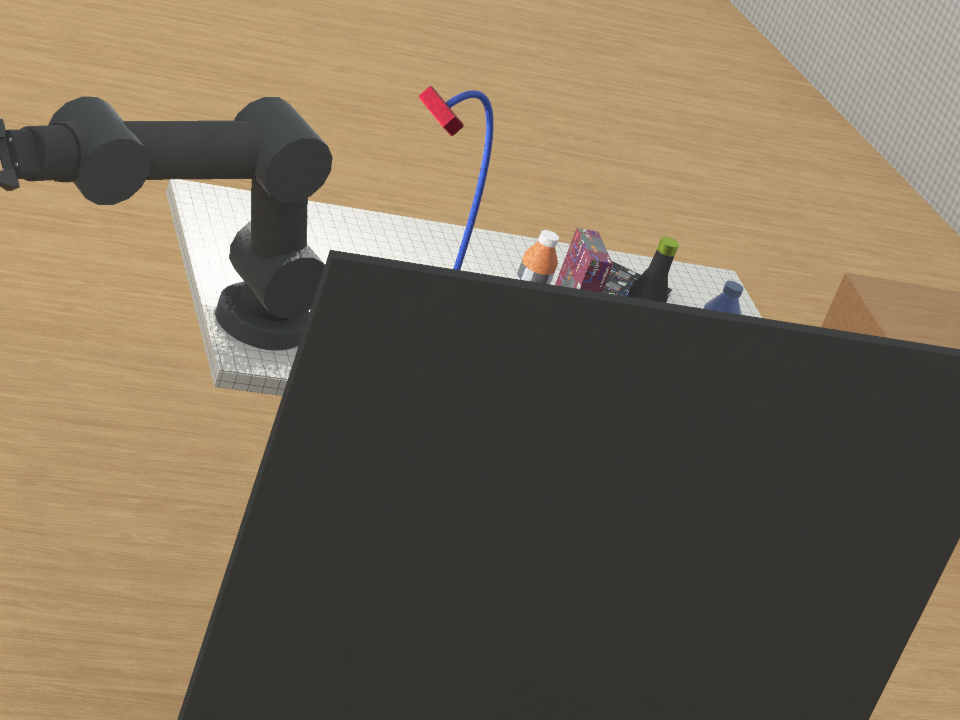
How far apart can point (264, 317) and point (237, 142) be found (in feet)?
0.997

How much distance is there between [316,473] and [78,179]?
0.519m

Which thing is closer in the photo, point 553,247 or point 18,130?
point 18,130

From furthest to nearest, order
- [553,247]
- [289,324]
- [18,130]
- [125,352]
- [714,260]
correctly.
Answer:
1. [714,260]
2. [125,352]
3. [553,247]
4. [289,324]
5. [18,130]

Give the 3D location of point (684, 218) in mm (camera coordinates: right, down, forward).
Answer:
(547, -379, 6653)

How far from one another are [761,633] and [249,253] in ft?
3.015

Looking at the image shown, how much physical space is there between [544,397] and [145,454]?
6.032ft

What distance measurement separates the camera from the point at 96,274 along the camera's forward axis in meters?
5.453

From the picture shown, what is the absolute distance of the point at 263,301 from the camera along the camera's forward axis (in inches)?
140.24

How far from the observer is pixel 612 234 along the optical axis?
6.432m

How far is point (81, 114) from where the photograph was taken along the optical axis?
11.070ft

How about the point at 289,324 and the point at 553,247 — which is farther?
the point at 553,247

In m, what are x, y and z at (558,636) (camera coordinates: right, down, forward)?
(0.110, 0.389, 3.492)

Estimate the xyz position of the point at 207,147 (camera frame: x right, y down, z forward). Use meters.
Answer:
(-0.374, -0.292, 3.410)

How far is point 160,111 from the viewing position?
622.1cm

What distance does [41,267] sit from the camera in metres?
5.405

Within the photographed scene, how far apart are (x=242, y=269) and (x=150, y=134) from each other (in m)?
0.296

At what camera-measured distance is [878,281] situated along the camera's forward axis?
5805 millimetres

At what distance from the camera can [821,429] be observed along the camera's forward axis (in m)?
3.390

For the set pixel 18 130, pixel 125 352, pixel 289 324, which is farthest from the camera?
pixel 125 352

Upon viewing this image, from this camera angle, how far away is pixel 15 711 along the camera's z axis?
4166 millimetres

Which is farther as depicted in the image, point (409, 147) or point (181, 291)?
point (409, 147)

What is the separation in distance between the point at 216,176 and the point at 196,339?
6.357 ft
